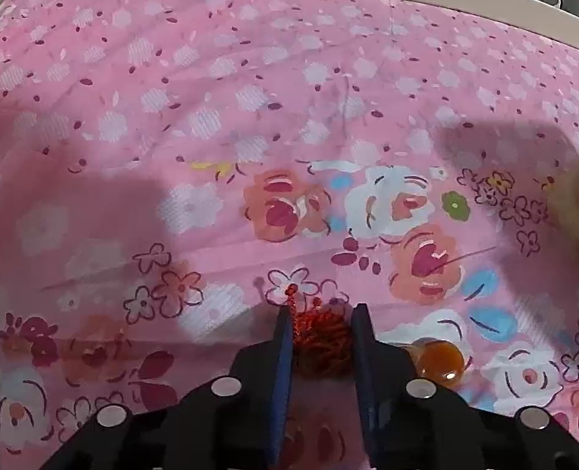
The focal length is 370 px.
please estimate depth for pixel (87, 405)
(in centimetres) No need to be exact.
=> 11 centimetres
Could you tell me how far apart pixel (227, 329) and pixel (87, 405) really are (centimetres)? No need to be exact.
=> 6 centimetres
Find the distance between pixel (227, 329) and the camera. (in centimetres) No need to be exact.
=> 12 centimetres
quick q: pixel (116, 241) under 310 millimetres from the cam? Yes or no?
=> yes
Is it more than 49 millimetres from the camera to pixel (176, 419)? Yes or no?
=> yes
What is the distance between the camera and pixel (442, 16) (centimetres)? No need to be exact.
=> 24 centimetres
